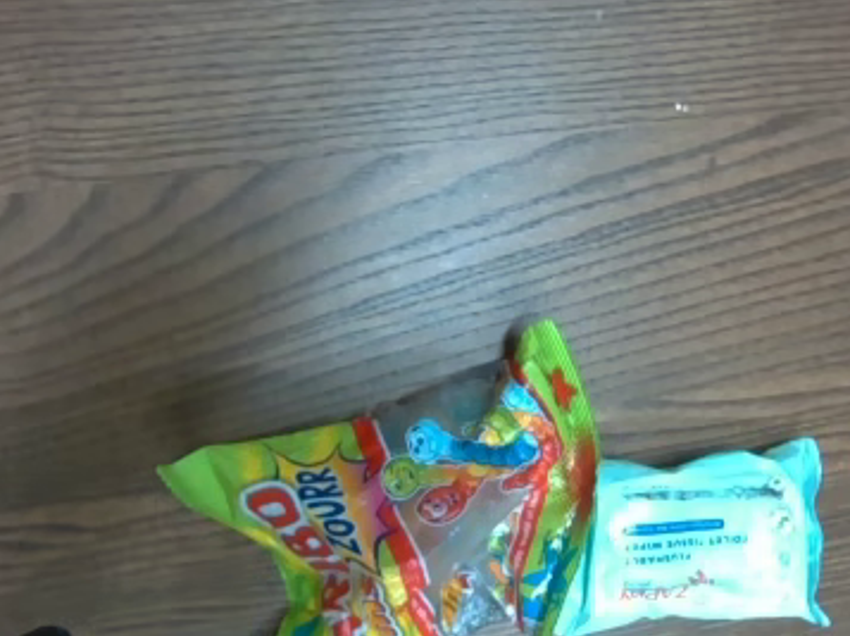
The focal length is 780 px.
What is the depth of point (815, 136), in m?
0.353
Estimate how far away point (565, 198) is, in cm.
33.4
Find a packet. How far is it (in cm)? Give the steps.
Pixel: (705, 530)
Opposite edges: (686, 466), (693, 618)
Apparent span = sqrt((693 - 686)^2 + (618 - 466)^2) = 152 px
Physical span: about 6.6 cm
Distance = focal length * physical span / apparent span = 780 * 6.6 / 152 = 33.9 cm
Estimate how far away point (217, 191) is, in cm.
30.7
